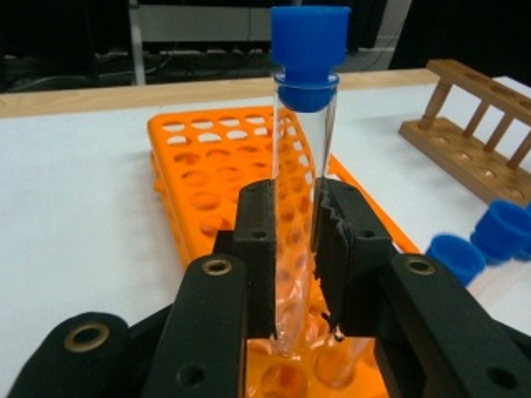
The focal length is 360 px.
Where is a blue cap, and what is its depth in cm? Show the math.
Location: (309, 27)
Edges: (274, 59), (342, 59)
Apparent size = 342 - 274 = 68 px
Actual size ~ 1.2 cm
Distance = focal length * actual size / apparent size = 360 * 1.2 / 68 = 6.4 cm
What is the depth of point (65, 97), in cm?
42.1
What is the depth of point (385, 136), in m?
0.406
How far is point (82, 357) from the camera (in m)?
0.053
